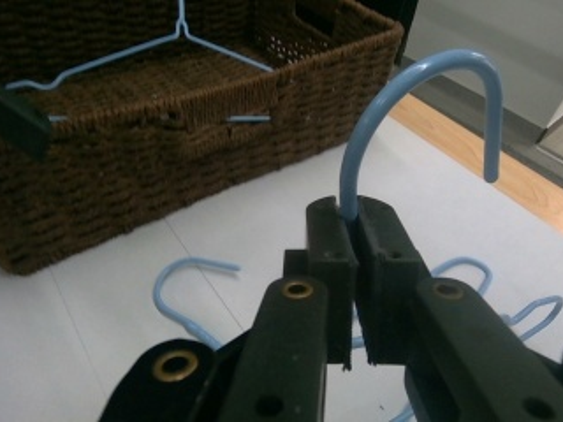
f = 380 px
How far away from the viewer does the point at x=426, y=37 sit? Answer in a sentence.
The depth is 1.700 meters.
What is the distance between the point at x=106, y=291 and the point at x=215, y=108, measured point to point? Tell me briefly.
About 0.158 meters.
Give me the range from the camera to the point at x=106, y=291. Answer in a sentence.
I'd say 0.292 meters.
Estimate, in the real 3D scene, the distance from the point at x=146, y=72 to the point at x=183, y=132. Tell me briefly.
roughly 0.259 meters
